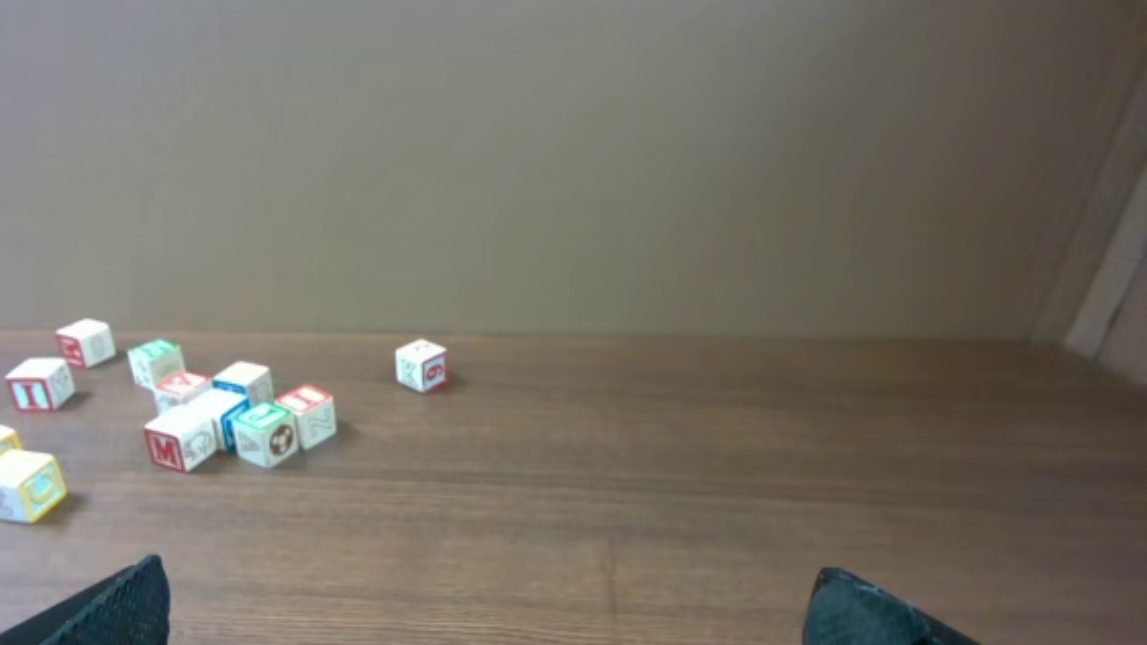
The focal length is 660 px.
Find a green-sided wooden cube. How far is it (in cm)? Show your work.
Location: (264, 423)
Endpoints: (260, 405), (271, 466)
Size in the image = √((271 - 260)² + (466 - 405)²) = 62 px
Physical size ≈ 4.0 cm
Distance = focal length × physical size / size in the image = 660 × 4.0 / 62 = 42.6 cm
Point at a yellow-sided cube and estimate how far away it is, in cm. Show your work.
Location: (19, 484)
Endpoints: (4, 453), (37, 519)
Size in the image = √((37 - 4)² + (519 - 453)²) = 74 px
Physical size ≈ 4.5 cm
Distance = focal length × physical size / size in the image = 660 × 4.5 / 74 = 40.1 cm
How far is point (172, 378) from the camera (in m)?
0.480
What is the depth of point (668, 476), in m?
0.430
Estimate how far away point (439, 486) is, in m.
0.419
